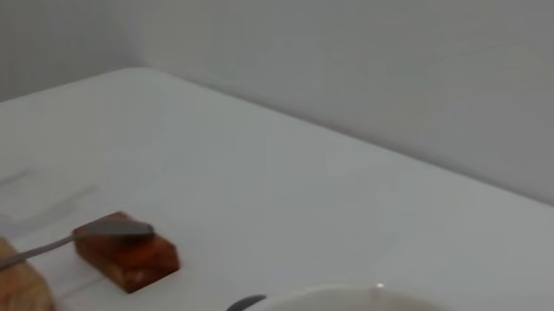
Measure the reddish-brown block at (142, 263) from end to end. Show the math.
Physical size ≈ 5.6 cm
Edges: (92, 265), (179, 263)
Size in pixels = √((179 - 92)² + (265 - 263)²) = 87 px
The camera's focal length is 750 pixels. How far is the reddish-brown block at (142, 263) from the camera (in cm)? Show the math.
Distance from the camera = focal length × physical size / size in pixels = 750 × 5.6 / 87 = 48.3 cm
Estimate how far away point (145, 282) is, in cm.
46.3
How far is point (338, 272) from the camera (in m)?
0.47
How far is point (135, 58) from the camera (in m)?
0.85
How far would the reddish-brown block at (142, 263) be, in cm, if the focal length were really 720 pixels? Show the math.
Distance from the camera = focal length × physical size / size in pixels = 720 × 5.6 / 87 = 46.3 cm
